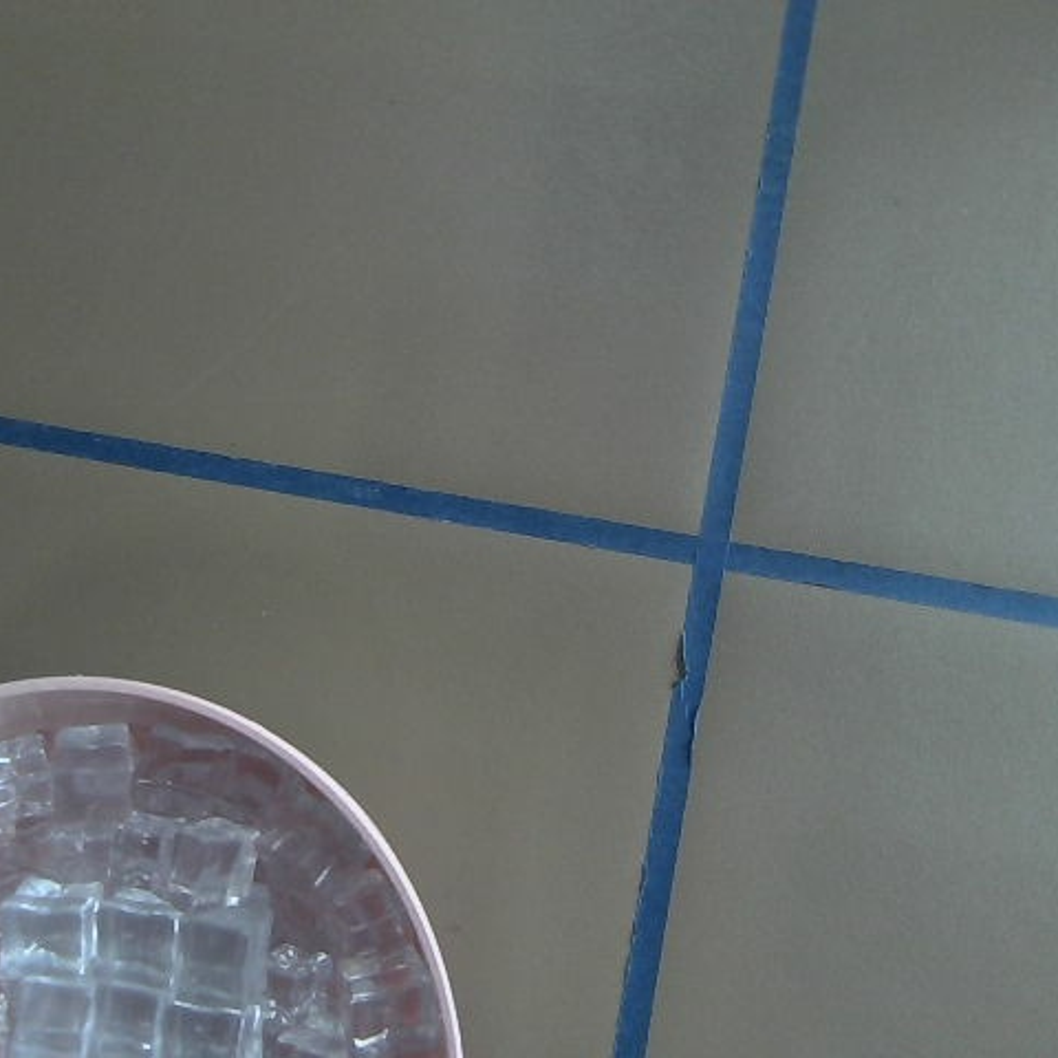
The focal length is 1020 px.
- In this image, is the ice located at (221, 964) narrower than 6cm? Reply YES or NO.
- YES.
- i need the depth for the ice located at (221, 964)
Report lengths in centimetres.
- Its depth is about 29.4cm.
